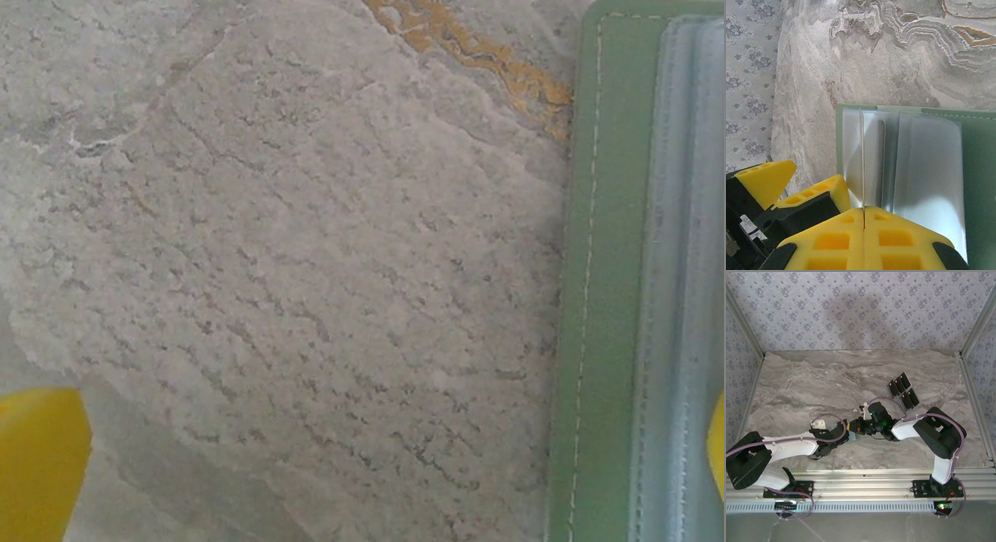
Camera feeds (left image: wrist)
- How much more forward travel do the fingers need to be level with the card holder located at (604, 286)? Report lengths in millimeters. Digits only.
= 19
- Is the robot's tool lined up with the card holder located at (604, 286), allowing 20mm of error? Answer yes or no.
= No
